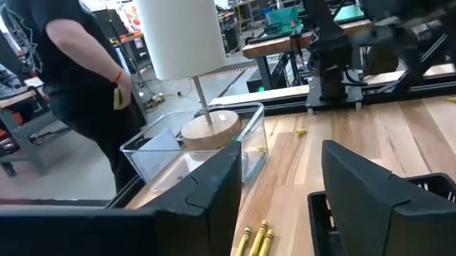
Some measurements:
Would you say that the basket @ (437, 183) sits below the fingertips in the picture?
yes
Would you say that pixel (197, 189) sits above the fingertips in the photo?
no
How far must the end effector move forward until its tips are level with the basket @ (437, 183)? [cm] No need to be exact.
16
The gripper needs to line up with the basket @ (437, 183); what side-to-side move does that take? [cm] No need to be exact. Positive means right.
+19
